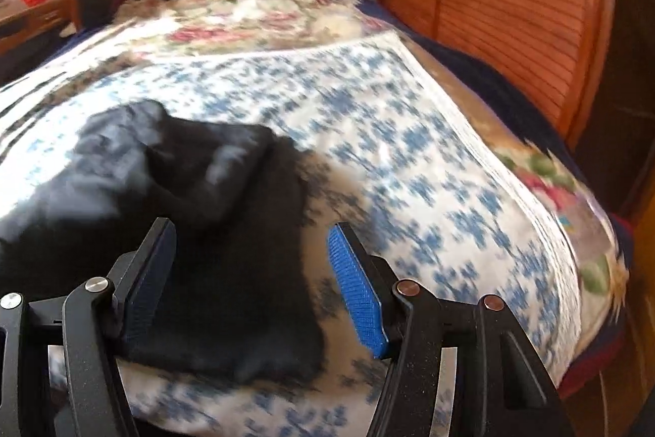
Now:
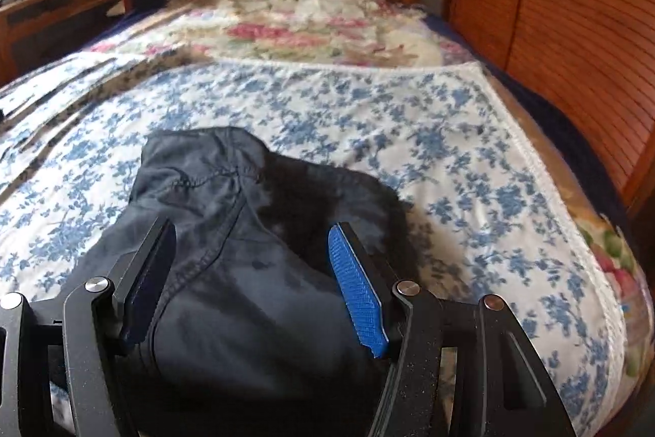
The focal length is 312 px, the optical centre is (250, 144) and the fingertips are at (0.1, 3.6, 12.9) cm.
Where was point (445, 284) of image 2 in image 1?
[340, 210]
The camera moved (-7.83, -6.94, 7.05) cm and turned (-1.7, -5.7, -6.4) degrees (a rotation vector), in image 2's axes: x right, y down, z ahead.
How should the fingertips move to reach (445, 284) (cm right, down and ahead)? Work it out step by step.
Same point in image 1: (340, 210)
Lens distortion: too large to triangulate
Depth ≈ 25.3 cm
Right of the camera ≈ 20.2 cm
Down from the camera ≈ 14.6 cm
From the fingertips = (right, down, depth) - fingertips = (20.2, 14.6, 25.3) - (0.1, 3.6, 12.9) = (20.1, 11.0, 12.4) cm
Between the fingers? no
